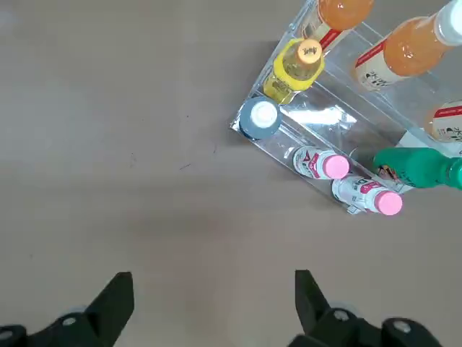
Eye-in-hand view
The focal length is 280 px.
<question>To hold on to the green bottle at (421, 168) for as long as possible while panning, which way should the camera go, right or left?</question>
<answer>Right.</answer>
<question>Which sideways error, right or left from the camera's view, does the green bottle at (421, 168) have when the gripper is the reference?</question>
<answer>Right.</answer>
